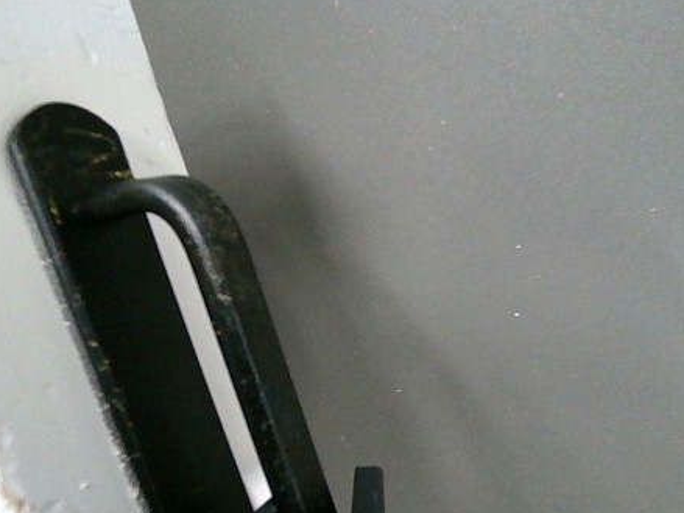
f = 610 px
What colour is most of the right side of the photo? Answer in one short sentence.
It is grey.
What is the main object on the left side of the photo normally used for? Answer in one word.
Pulling
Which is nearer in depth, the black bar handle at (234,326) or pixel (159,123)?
The black bar handle at (234,326).
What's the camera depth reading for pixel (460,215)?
Roughly 27.8 cm.
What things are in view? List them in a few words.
A worn handle, a pale panel, a plain speckled surface
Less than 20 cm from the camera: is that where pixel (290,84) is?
No.
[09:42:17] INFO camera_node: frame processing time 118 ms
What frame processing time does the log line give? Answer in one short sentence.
The frame processing time is 118 ms.
